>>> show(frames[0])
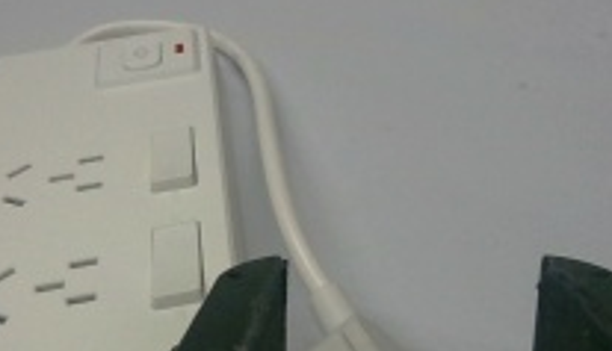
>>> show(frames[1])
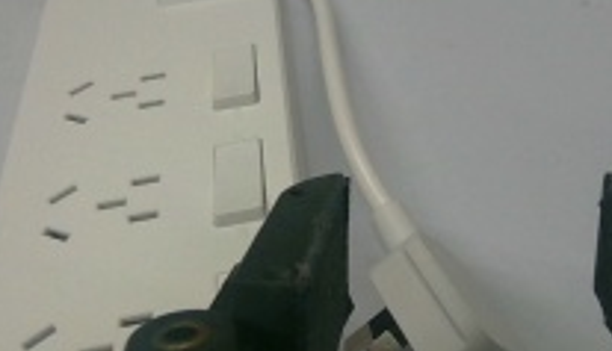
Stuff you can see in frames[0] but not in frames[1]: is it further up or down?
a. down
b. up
b

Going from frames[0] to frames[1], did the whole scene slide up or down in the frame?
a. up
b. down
a

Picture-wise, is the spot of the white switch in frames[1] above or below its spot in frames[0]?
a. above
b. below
a

